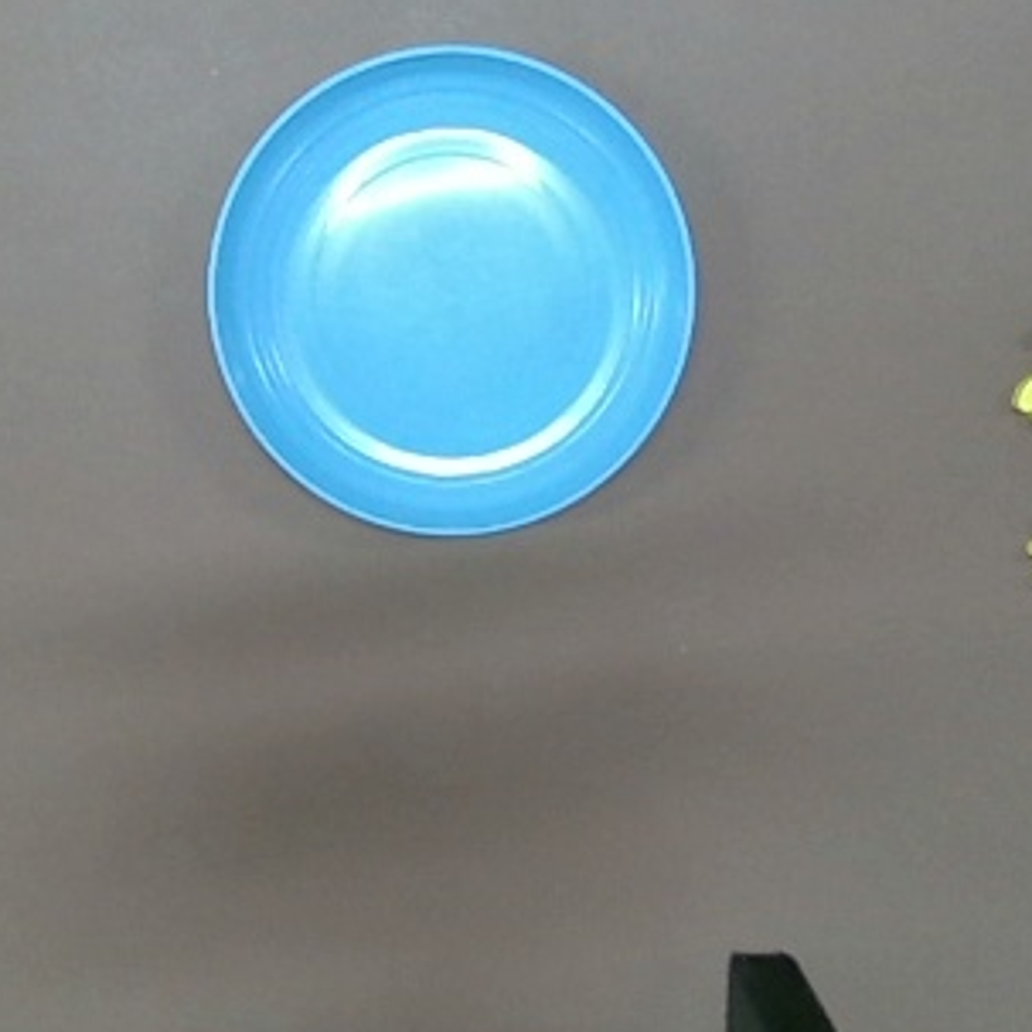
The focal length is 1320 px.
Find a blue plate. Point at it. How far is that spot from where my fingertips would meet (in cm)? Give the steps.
Where the fingertips would meet: pixel (343, 983), depth ≈ 16.4 cm
Blue plate: pixel (451, 294), depth ≈ 55.5 cm
Ahead = object depth - fingertip depth = 55.5 - 16.4 = 39.1 cm
Right of the fingertips ≈ 2.1 cm
Down from the fingertips ≈ -14.2 cm
Straight-line distance = sqrt(ahead^2 + right^2 + down^2) = sqrt(39.1^2 + 2.1^2 + (-14.2)^2) = 41.7 cm
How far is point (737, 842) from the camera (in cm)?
60.2
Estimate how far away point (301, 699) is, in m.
0.588
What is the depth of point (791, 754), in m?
0.596
